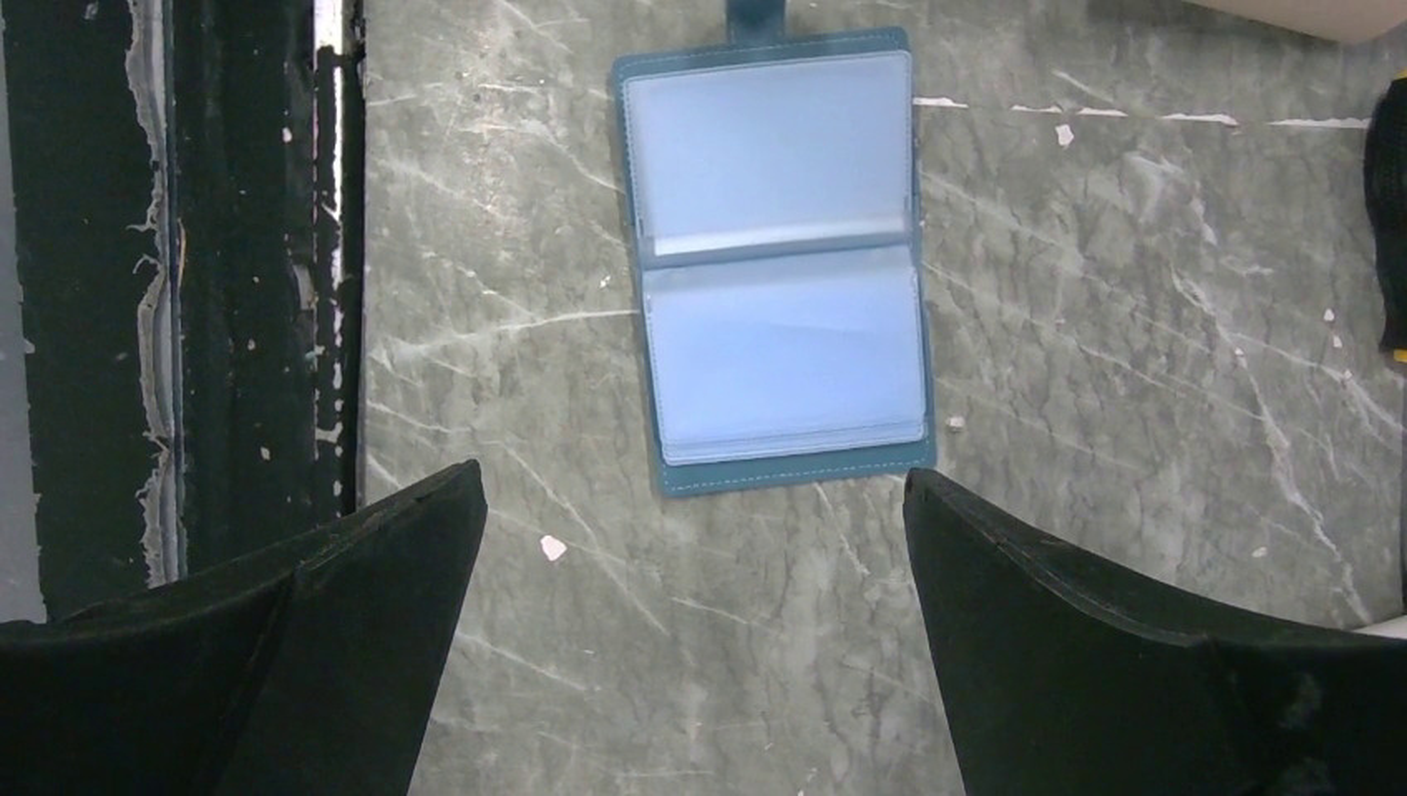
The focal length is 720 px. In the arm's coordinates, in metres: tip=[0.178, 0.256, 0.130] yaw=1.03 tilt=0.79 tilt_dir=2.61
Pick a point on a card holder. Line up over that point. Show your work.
Card holder: pixel (764, 123)
Going straight down, the gripper lands at: (703, 420)
Gap right in the image ~ 0.020 m
Gap up in the image ~ 0.102 m
Image right, in the arm's axes = (cos(yaw), sin(yaw)) = (cos(1.03), sin(1.03)) = (0.515, 0.857)
Image up, in the arm's axes = (-sin(yaw), cos(yaw)) = (-0.857, 0.515)
Move = gap right * image right + gap up * image up = 0.020 * (0.515, 0.857) + 0.102 * (-0.857, 0.515) = (-0.077, 0.070) m
Goal = tip + move = (0.178, 0.256) + (-0.077, 0.070) = (0.101, 0.326) m
Length of the move = sqrt((-0.077)**2 + 0.070**2) = 0.104 m
Already lined up (within 0.02 m)? 0.104 >= 0.02, so no
